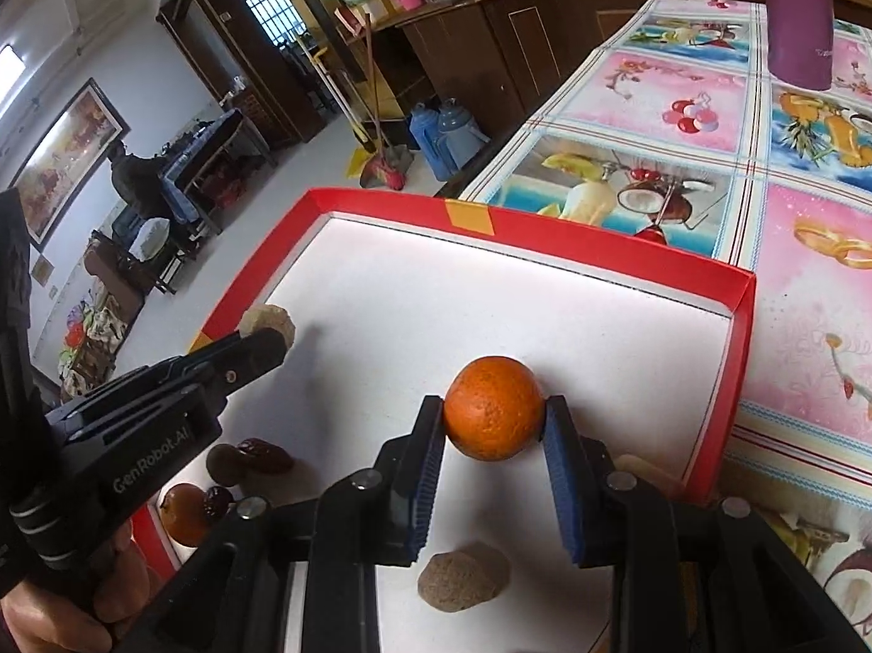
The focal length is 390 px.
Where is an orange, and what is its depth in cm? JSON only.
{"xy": [493, 408], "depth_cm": 10.7}
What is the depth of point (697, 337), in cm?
13.0
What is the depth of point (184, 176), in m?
2.256
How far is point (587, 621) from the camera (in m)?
0.090
